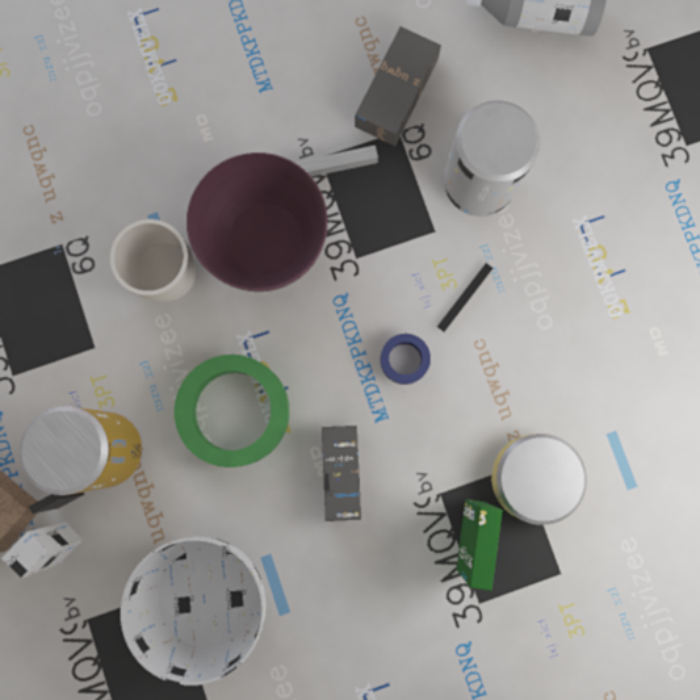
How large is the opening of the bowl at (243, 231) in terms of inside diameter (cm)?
12.7
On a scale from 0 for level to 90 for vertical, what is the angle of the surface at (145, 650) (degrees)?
84
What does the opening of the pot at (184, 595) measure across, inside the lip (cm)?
12.1
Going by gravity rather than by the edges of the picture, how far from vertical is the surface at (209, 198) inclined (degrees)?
20
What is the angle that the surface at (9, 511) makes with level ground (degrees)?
0
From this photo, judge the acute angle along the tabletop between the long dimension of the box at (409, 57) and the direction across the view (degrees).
64
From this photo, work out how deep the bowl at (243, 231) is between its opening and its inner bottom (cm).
6.2
